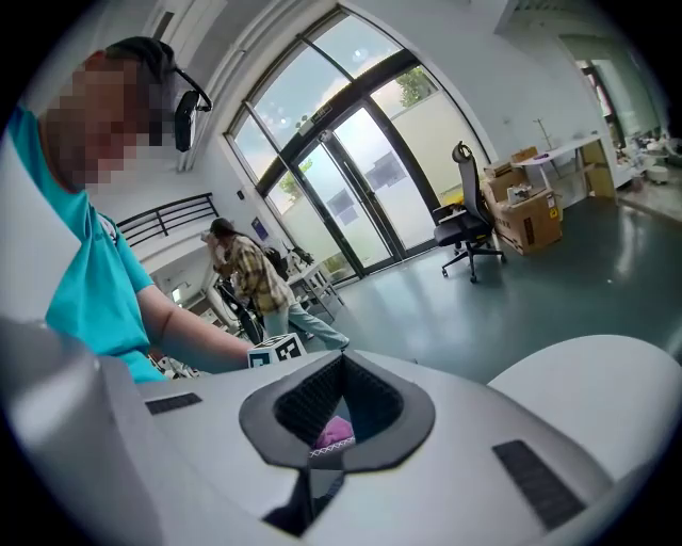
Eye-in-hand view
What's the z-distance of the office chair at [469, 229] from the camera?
46.8 inches
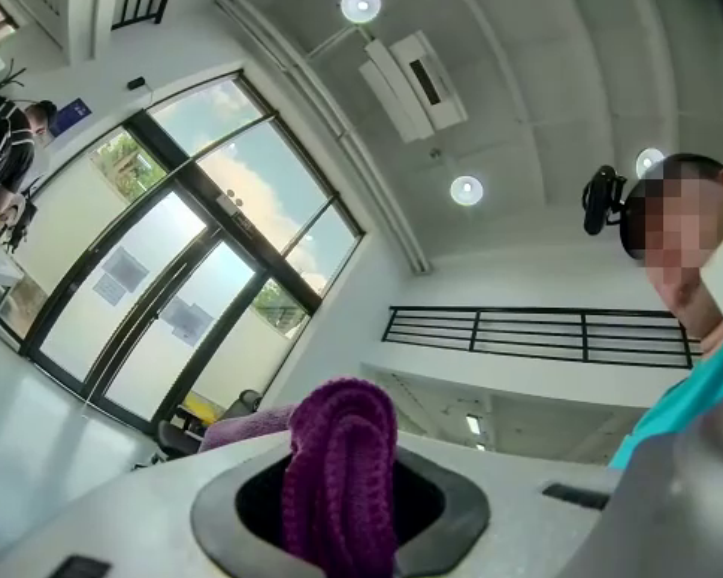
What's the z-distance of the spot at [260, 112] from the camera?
118.5 inches
